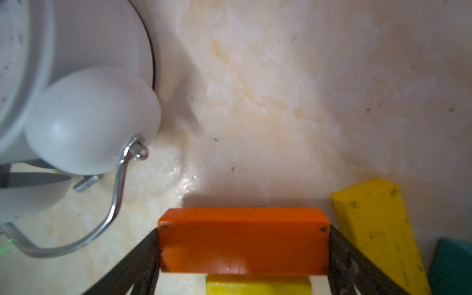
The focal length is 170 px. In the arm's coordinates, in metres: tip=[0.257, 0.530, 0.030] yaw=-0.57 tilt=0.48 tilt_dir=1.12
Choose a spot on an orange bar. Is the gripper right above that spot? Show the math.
Orange bar: pixel (242, 245)
Where the gripper would land: (237, 240)
Gap right in the picture: about 0.004 m
Gap up in the picture: about 0.003 m
Picture right, in the arm's axes = (cos(yaw), sin(yaw)) = (cos(-0.57), sin(-0.57)) = (0.842, -0.540)
Picture up, in the arm's axes = (-sin(yaw), cos(yaw)) = (0.540, 0.842)
Move = gap right * picture right + gap up * picture up = 0.004 * (0.842, -0.540) + 0.003 * (0.540, 0.842) = (0.005, 0.000) m
Target = tip + move = (0.257, 0.530) + (0.005, 0.000) = (0.262, 0.530) m
Length of the move = sqrt(0.005^2 + 0.000^2) = 0.005 m
Lined up (within 0.02 m)? 0.005 < 0.02, so yes
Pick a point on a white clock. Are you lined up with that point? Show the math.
White clock: pixel (89, 114)
Where the gripper would land: (237, 240)
Gap right in the picture: about -0.051 m
Gap up in the picture: about 0.060 m
Picture right, in the arm's axes = (cos(yaw), sin(yaw)) = (cos(-0.57), sin(-0.57)) = (0.842, -0.540)
Picture up, in the arm's axes = (-sin(yaw), cos(yaw)) = (0.540, 0.842)
Move = gap right * picture right + gap up * picture up = -0.051 * (0.842, -0.540) + 0.060 * (0.540, 0.842) = (-0.011, 0.078) m
Target = tip + move = (0.257, 0.530) + (-0.011, 0.078) = (0.246, 0.608) m
Length of the move = sqrt((-0.011)^2 + 0.078^2) = 0.079 m
Lined up (within 0.02 m)? 0.079 >= 0.02, so no
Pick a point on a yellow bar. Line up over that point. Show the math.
Yellow bar: pixel (375, 230)
Where the gripper would land: (237, 240)
Gap right in the picture: about 0.073 m
Gap up in the picture: about 0.010 m
Picture right, in the arm's axes = (cos(yaw), sin(yaw)) = (cos(-0.57), sin(-0.57)) = (0.842, -0.540)
Picture up, in the arm's axes = (-sin(yaw), cos(yaw)) = (0.540, 0.842)
Move = gap right * picture right + gap up * picture up = 0.073 * (0.842, -0.540) + 0.010 * (0.540, 0.842) = (0.067, -0.031) m
Target = tip + move = (0.257, 0.530) + (0.067, -0.031) = (0.324, 0.499) m
Length of the move = sqrt(0.067^2 + (-0.031)^2) = 0.074 m
Lined up to begin with (within 0.02 m)? 0.074 >= 0.02, so no
